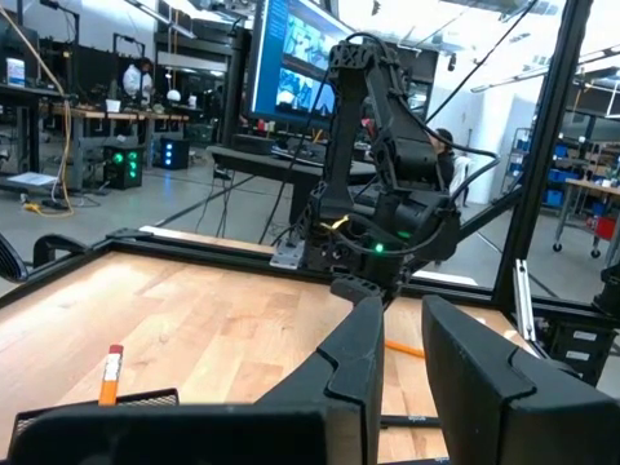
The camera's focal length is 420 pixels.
(1) Work out how far left or right the orange pencil located at (111, 368) is from the claw. [inches] Digits only. Count right as positive.
Solution: -5.8
(2) How far in the gripper's pointing direction does the orange pencil located at (111, 368) lie beyond the fingertips? [inches] Digits only.
Solution: 3.6
(3) Seen from my wrist camera, is the orange pencil located at (111, 368) above or below my line, and how far? [inches] Digits only. Use signs: + is up.
Solution: -3.6
